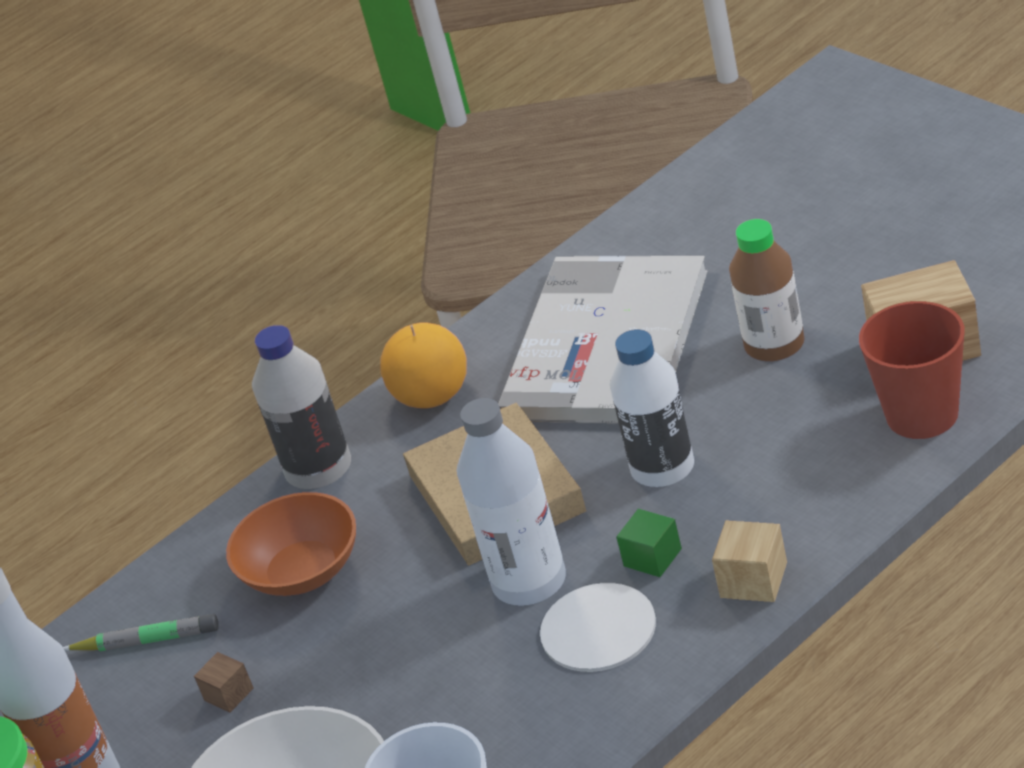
The camera's distance to the marker at (148, 634) comes out to 6.4ft.
Looking through the camera, pixel (537, 319) is about 7.0ft away.
The book at (589, 327) appears at a camera distance of 6.9ft.
Along the camera's viewing axis, the cup at (915, 366) is 6.1ft out.
